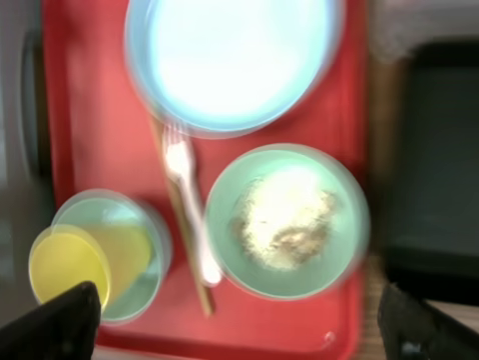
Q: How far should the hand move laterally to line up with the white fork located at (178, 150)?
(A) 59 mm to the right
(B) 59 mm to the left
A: (B) 59 mm to the left
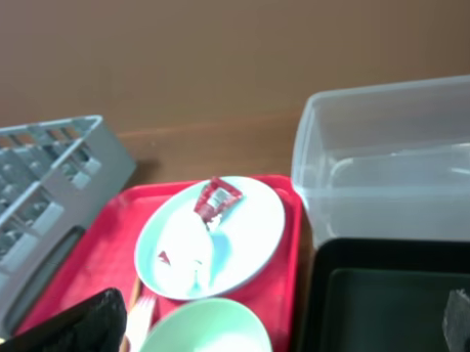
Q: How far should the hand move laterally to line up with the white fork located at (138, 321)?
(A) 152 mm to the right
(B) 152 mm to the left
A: (B) 152 mm to the left
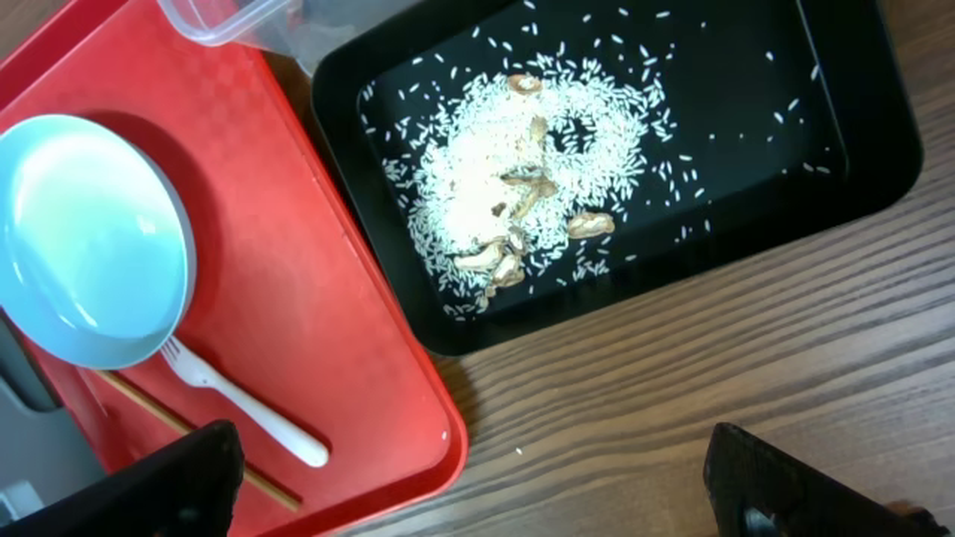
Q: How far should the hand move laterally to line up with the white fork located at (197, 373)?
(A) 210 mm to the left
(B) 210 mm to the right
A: (A) 210 mm to the left
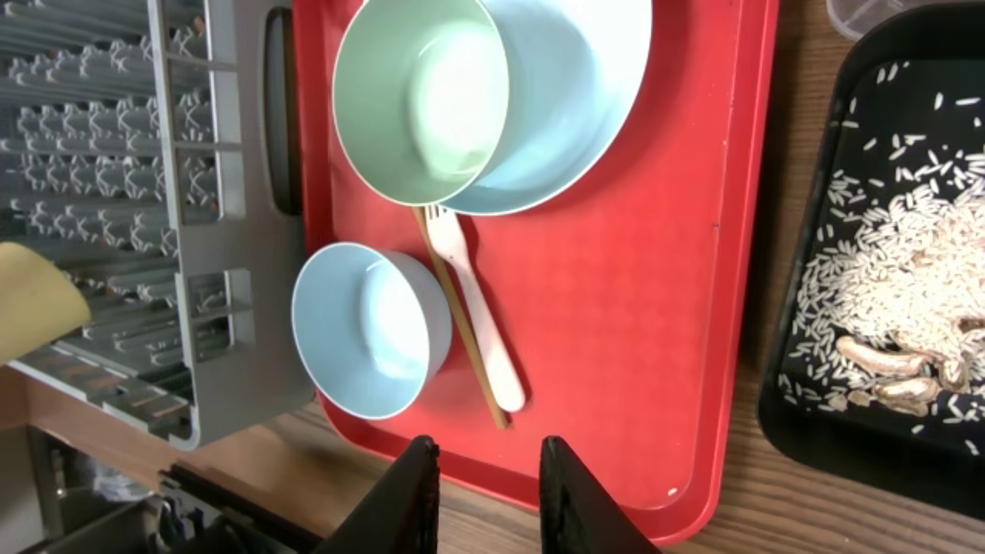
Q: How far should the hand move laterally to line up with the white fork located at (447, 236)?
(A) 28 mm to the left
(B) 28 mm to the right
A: (A) 28 mm to the left
